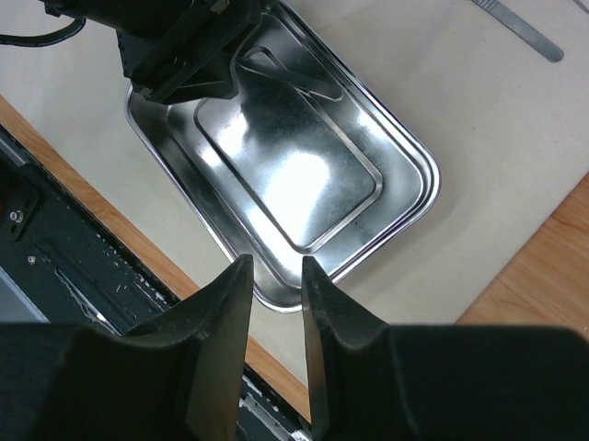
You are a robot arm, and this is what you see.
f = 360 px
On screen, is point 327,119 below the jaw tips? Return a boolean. false
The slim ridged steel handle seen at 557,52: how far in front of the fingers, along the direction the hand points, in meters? 0.164
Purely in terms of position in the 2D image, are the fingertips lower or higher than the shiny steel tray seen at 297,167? lower
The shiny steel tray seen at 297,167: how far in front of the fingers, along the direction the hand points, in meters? 0.147
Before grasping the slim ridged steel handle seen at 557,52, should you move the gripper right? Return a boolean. true
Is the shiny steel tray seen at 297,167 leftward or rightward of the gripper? right
